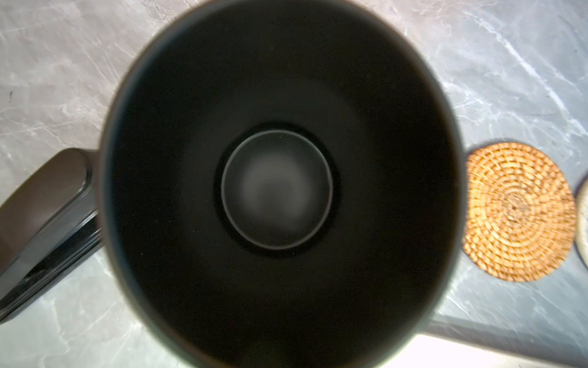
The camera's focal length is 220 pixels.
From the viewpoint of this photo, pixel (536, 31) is 21.8 centimeters away.
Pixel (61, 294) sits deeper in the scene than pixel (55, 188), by 5.2 centimeters.
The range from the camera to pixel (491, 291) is 19.8 centimeters.
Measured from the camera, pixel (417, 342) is 18.5 centimeters away.
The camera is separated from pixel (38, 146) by 16.2 centimeters.
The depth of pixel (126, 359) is 16.2 centimeters.
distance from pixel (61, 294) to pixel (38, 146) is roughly 11.1 centimeters
